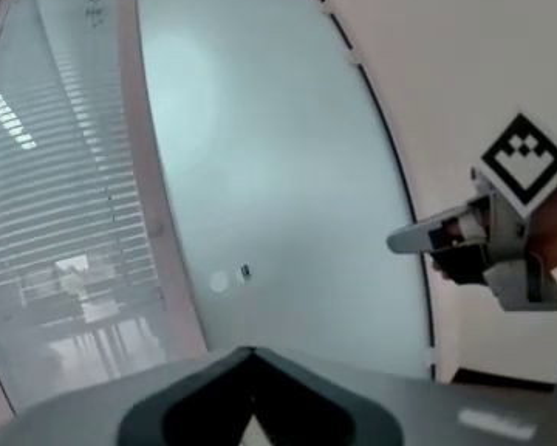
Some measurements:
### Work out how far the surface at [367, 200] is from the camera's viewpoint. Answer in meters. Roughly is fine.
0.73 meters.

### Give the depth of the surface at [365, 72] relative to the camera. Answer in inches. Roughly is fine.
33 inches.

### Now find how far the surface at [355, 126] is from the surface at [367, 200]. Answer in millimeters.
260 millimeters.

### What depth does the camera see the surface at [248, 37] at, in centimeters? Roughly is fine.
61 centimeters.

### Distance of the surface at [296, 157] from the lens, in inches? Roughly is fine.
24 inches.

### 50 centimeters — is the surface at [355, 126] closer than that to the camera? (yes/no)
No.

